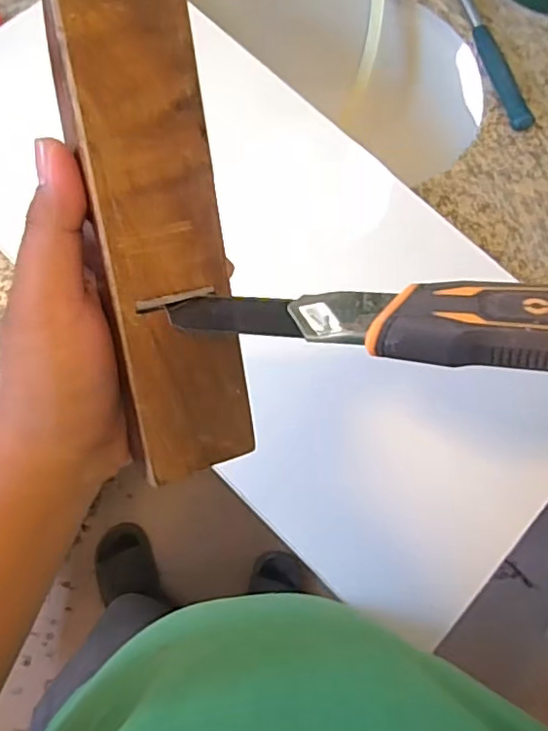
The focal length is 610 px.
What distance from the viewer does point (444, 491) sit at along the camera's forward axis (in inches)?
18.78

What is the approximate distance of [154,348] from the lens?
0.239 metres

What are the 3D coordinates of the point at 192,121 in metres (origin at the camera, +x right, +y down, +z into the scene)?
(-0.031, -0.093, 0.225)

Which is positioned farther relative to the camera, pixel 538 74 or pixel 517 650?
pixel 517 650

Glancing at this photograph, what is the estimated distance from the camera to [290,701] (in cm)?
28.2

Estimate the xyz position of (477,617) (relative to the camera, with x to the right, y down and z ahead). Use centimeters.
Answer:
(42.4, 51.9, 128.2)

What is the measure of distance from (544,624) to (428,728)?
116.9 centimetres

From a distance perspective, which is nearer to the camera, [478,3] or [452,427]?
[452,427]

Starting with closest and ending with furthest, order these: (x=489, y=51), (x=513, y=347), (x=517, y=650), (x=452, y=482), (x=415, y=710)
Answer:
(x=513, y=347) < (x=415, y=710) < (x=452, y=482) < (x=489, y=51) < (x=517, y=650)

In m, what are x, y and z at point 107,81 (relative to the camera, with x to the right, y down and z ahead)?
(-0.058, -0.100, 0.207)

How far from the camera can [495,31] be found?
65.8 cm

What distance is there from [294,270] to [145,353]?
11.22 inches

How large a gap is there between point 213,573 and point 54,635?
0.334 metres

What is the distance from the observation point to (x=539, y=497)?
0.479 m

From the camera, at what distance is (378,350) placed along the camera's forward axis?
8.10 inches

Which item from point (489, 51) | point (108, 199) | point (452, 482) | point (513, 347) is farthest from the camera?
point (489, 51)

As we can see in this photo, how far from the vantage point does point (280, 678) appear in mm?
297

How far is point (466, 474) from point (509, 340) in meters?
0.306

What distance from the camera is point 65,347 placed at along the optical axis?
0.719ft

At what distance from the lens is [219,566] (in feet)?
4.374

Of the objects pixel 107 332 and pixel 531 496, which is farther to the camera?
pixel 531 496

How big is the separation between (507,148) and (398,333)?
508 mm

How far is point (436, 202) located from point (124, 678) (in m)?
0.486
